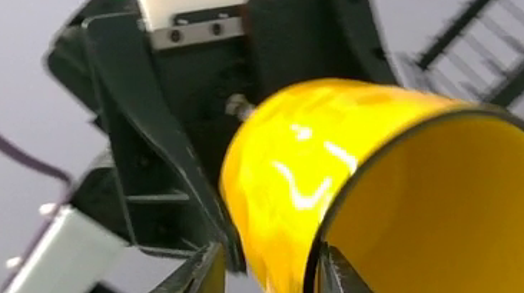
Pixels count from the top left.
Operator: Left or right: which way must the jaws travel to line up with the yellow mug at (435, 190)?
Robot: The yellow mug at (435, 190) is positioned to the gripper's right.
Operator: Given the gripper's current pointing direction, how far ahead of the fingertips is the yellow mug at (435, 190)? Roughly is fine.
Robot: The approach depth from the fingertips to the yellow mug at (435, 190) is about 5 cm.
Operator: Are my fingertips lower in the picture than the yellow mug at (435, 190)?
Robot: Yes.
